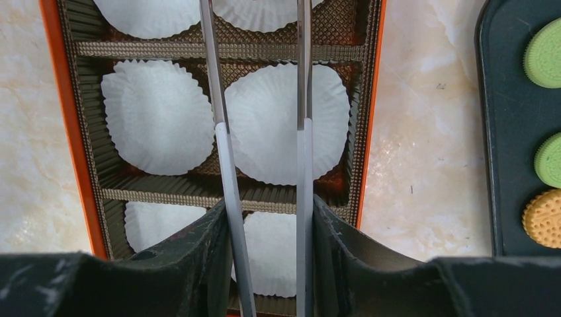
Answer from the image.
Q: Which way must the camera pan, right or left, for the patterned orange round cookie to leave the frame without ever passing the middle?
A: Left.
Q: On which side of the patterned orange round cookie, right or left as the camera sees it, should a brace go so it doesn't tip when the gripper pulls it sideways?
A: Left.
